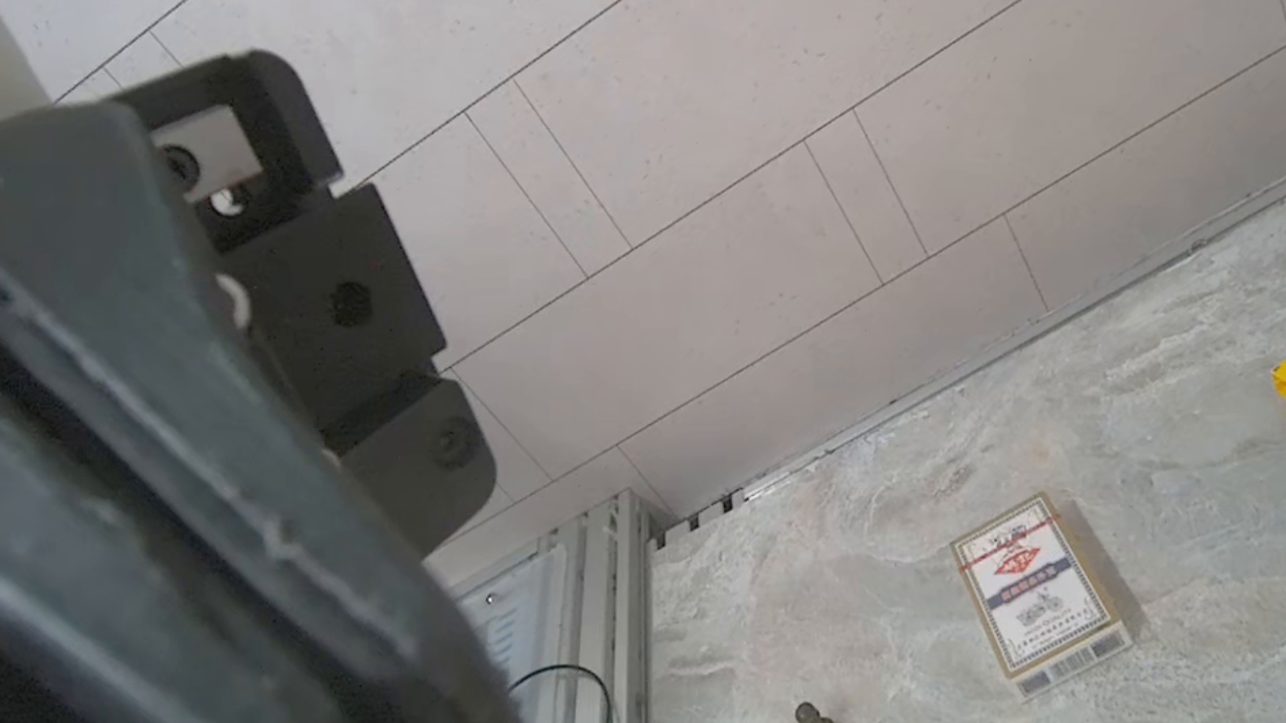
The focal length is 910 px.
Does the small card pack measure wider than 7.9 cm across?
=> no
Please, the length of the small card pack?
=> 8.5 cm
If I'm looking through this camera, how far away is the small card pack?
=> 44.0 cm
